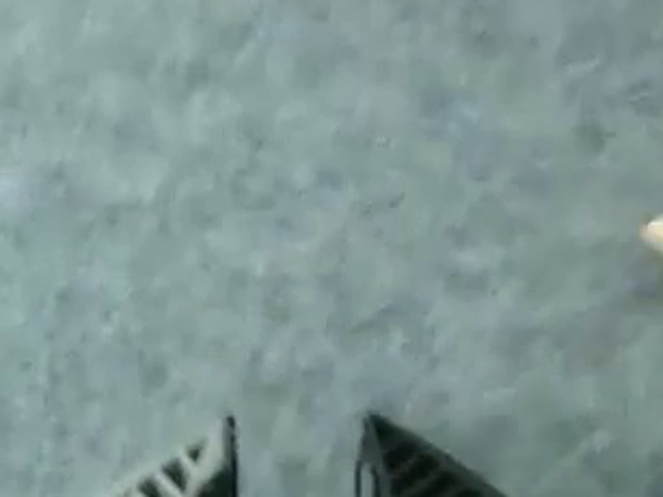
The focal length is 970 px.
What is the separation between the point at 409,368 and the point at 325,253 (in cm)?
2.7

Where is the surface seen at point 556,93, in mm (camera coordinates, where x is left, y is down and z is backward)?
(-45, -31, -197)

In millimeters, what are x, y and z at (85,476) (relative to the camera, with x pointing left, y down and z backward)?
(43, 40, -171)

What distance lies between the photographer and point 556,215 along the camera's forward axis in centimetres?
18.7

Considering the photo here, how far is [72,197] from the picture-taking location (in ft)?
0.625

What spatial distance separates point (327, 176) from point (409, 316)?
0.107 ft

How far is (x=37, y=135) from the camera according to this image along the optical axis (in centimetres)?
19.6

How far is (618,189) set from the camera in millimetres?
189

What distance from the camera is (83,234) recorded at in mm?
188

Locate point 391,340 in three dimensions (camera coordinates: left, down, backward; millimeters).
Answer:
(-11, 17, -179)

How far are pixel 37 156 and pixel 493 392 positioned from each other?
99 millimetres

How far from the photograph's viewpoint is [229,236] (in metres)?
0.187

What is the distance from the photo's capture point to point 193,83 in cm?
19.9

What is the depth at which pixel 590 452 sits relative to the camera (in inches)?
6.71

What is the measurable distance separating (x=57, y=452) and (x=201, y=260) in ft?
0.142

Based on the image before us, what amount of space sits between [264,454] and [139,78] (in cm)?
8.1

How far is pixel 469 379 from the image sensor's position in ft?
0.576
